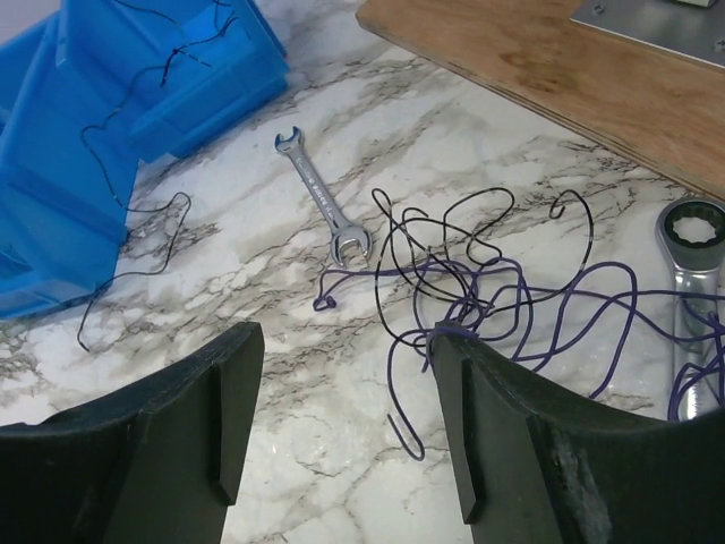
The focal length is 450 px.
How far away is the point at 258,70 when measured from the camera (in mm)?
355

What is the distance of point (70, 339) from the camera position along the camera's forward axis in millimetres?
379

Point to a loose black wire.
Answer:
(171, 246)

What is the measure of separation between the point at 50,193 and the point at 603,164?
39.0cm

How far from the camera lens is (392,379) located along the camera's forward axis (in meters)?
0.252

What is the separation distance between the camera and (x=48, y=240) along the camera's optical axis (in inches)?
12.97

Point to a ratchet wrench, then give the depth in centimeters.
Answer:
(693, 245), 20.9 centimeters

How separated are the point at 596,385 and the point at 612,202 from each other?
10.1 cm

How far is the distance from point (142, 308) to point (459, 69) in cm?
30.6

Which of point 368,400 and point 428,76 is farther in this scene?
point 428,76

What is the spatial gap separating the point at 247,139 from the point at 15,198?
0.580 feet

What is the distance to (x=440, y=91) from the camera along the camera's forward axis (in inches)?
12.72

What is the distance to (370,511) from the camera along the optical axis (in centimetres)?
22.9

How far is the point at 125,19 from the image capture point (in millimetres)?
462

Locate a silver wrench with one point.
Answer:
[324, 198]

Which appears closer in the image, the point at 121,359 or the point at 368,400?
the point at 368,400

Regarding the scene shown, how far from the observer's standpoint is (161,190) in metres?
0.410

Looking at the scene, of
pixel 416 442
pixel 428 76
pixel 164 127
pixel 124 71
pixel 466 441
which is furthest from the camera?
pixel 124 71

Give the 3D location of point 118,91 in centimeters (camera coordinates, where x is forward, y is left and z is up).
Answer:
(38.7, 21.8, 16.1)

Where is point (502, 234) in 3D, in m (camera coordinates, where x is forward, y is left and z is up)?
(0.260, -0.080, 0.024)
